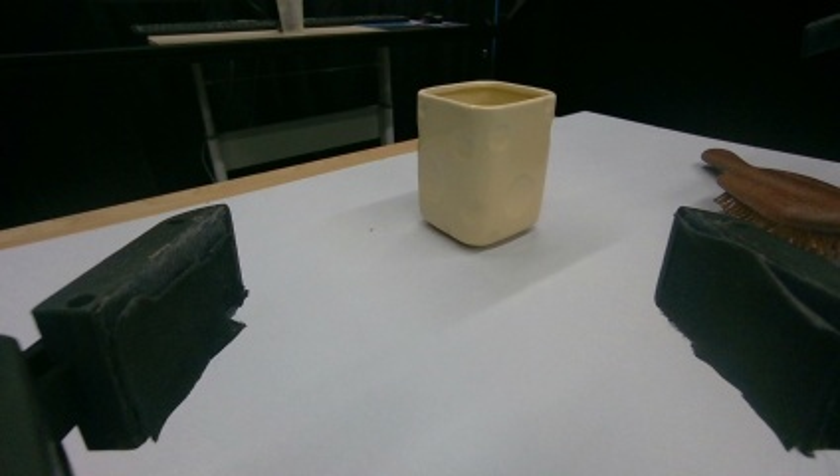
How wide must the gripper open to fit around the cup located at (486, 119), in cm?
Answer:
9.6 centimetres
